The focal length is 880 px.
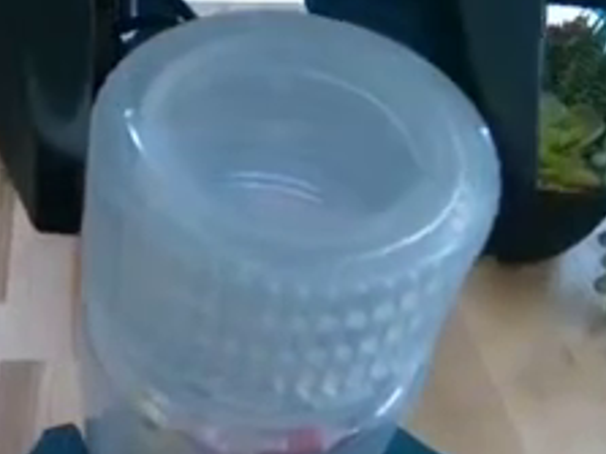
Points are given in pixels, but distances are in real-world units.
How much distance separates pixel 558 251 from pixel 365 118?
16.58 inches

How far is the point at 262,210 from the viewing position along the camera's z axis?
7.2 centimetres

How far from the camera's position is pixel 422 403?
0.40m

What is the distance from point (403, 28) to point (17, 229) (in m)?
0.39

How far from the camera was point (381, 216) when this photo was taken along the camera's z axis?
0.07m

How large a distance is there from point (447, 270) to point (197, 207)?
2.1cm

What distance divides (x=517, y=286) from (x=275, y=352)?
1.375ft

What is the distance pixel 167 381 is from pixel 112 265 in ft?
0.04

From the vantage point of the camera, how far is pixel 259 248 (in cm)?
6.9

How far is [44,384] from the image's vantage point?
1.220 ft

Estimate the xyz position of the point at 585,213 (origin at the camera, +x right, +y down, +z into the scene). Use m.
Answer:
(0.134, -0.005, 0.462)

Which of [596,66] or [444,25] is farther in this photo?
[596,66]

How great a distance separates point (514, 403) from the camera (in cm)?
40.9

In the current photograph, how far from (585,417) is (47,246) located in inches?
10.63

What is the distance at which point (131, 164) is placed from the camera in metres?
0.07

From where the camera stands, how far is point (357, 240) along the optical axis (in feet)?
0.23

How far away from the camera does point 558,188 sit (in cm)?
45.0

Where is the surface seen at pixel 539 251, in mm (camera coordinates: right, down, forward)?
(118, 14, 481)

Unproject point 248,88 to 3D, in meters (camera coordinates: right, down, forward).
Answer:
(-0.005, -0.012, 0.081)
